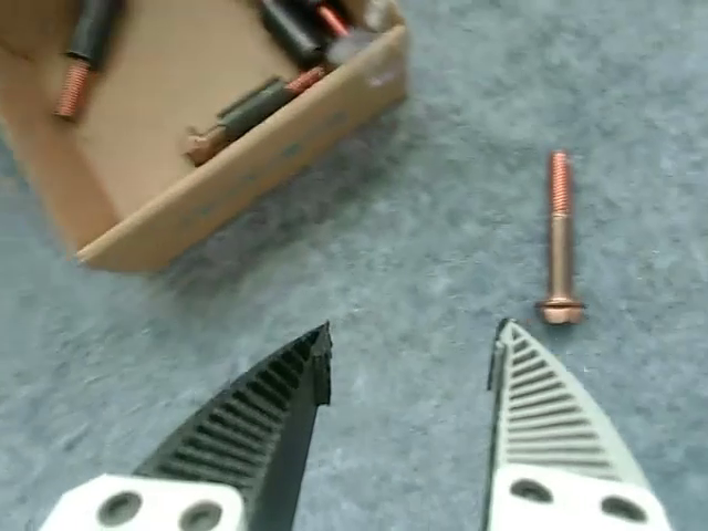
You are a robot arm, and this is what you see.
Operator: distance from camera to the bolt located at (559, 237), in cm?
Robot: 21.0 cm
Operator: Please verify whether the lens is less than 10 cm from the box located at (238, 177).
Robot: no
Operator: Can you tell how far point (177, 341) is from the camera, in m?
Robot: 0.236 m
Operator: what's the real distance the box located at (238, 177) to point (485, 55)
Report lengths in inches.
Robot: 5.0 in
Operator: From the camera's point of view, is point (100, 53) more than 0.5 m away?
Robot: no
